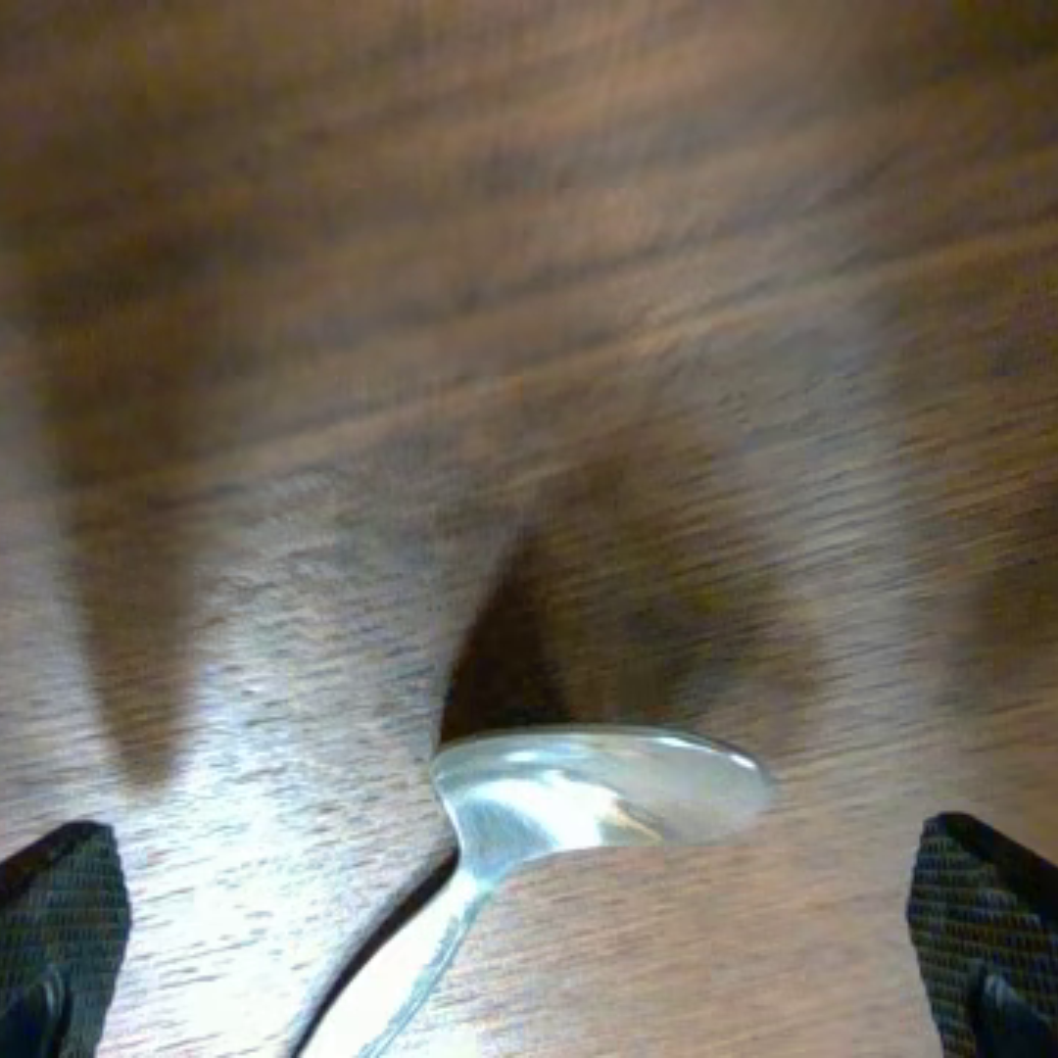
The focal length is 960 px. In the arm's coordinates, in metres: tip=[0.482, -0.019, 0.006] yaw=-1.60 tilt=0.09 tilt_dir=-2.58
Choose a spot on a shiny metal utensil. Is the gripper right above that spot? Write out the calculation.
Shiny metal utensil: pixel (553, 792)
Spot straight below the gripper: (513, 819)
Gap right in the image ≈ 0.004 m
Gap up in the image ≈ 0.004 m
Image right, in the arm's axes = (cos(yaw), sin(yaw)) = (cos(-1.60), sin(-1.60)) = (-0.029, -1.000)
Image up, in the arm's axes = (-sin(yaw), cos(yaw)) = (1.000, -0.029)
Move = gap right * image right + gap up * image up = 0.004 * (-0.029, -1.000) + 0.004 * (1.000, -0.029) = (0.004, -0.004) m
New position = tip + move = (0.482, -0.019) + (0.004, -0.004) = (0.486, -0.023) m
Length of the move = sqrt(0.004^2 + (-0.004)^2) = 0.006 m
Lined up (within 0.02 m)? 0.006 < 0.02, so yes
